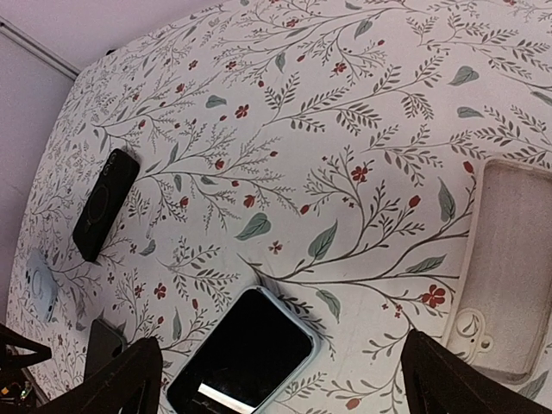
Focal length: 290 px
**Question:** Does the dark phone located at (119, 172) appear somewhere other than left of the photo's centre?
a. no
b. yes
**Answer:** a. no

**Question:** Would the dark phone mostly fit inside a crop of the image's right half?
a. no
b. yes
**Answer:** a. no

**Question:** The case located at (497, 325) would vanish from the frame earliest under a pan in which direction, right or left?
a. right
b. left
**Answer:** b. left

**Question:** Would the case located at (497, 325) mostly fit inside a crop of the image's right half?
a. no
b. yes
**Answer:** b. yes

